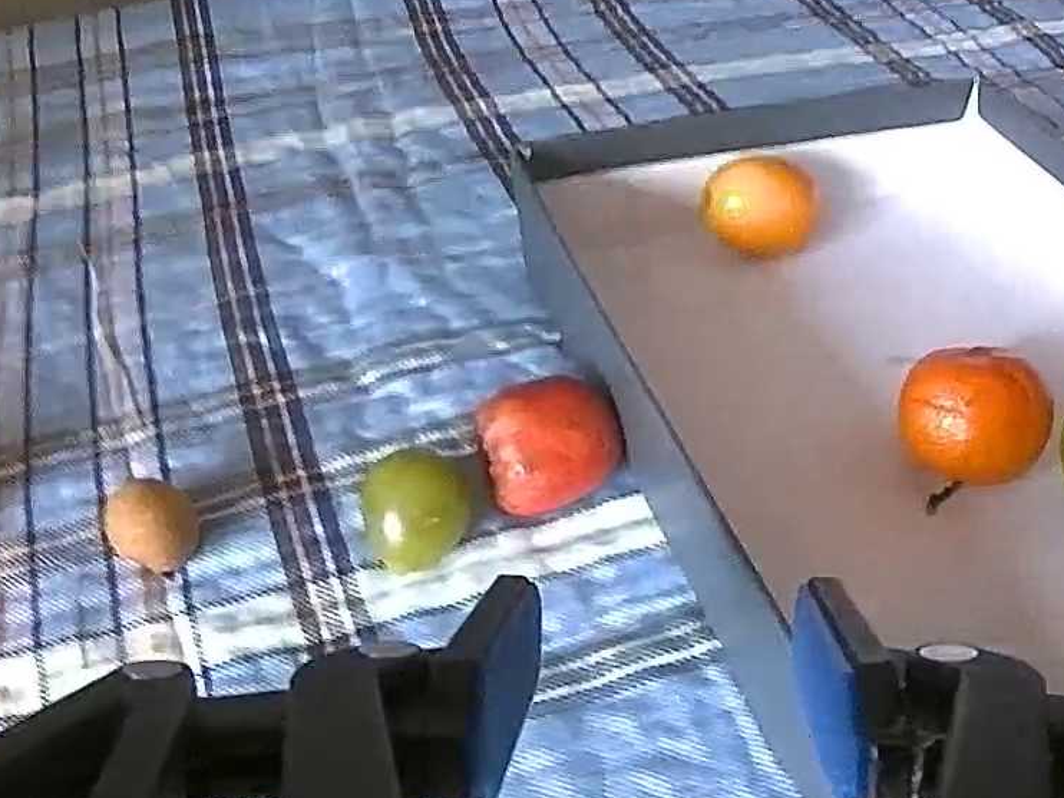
After a left-right flip of the image, is the green fruit @ (412, 497) to the right or left of the large orange @ (977, 414)?
right
False or true: from the camera, it is false that the red apple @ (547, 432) is left of the large orange @ (977, 414)?
false
